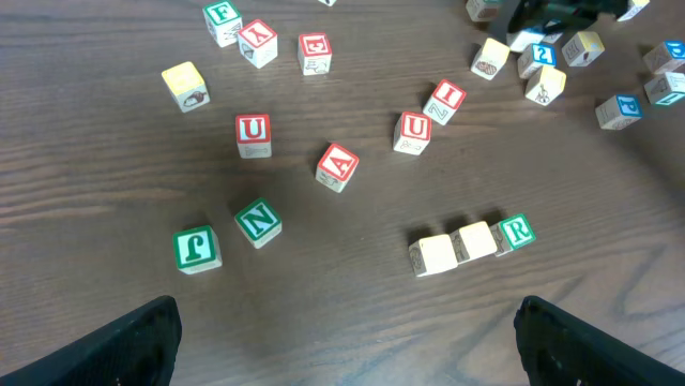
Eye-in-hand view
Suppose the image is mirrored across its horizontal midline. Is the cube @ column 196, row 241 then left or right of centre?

Left.

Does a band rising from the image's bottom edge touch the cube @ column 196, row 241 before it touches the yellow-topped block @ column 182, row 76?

Yes.

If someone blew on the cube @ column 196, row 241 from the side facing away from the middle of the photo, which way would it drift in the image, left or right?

Right.

